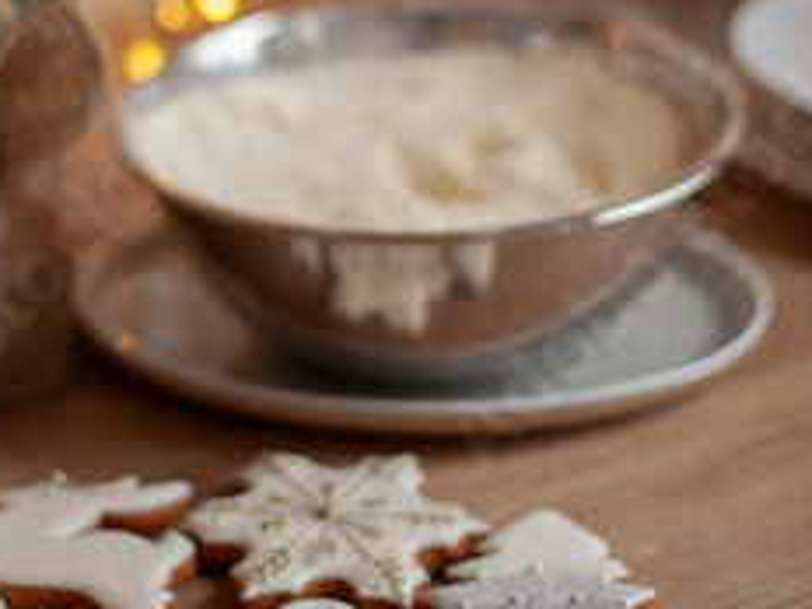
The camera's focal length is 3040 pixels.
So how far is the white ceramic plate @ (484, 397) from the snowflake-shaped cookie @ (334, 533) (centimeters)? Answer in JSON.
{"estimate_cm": 9.6}
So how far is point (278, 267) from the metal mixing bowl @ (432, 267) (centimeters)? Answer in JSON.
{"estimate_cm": 4.9}
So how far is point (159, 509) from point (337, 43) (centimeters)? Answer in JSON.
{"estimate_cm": 23.7}
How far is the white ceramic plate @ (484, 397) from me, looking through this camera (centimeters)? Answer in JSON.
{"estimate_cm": 96.2}
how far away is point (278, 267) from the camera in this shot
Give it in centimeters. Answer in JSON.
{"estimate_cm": 93.8}
